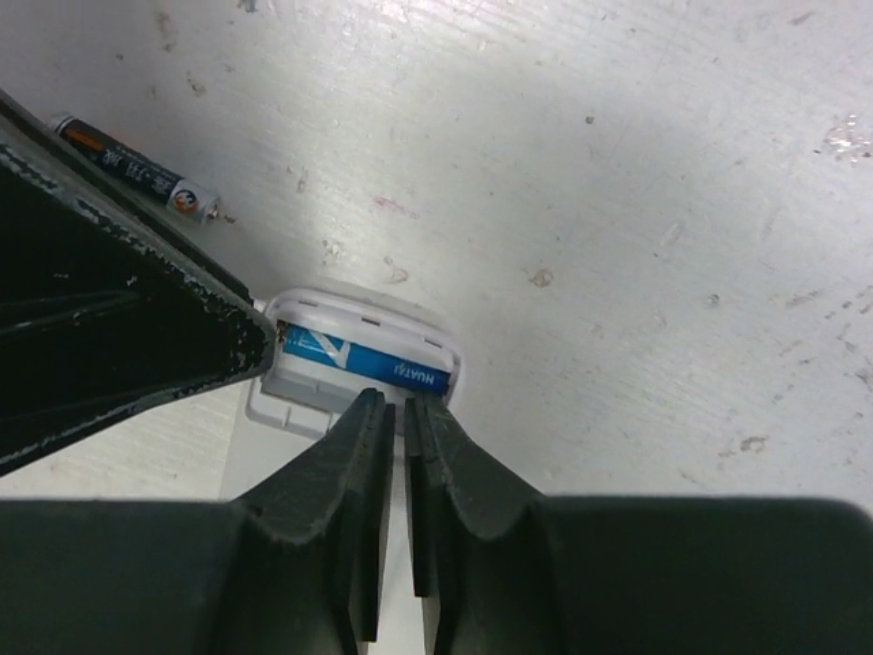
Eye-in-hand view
Which horizontal direction in the frame leads the dark battery at pixel x=117, y=160 to the blue battery at pixel x=310, y=344? -> right
Does the dark battery at pixel x=117, y=160 need to move down or up in the image so that it reaches the blue battery at pixel x=310, y=344? -> down
Would a 2 cm advance of the gripper push its fingertips past the spot where they're even with the dark battery at pixel x=117, y=160? -> no
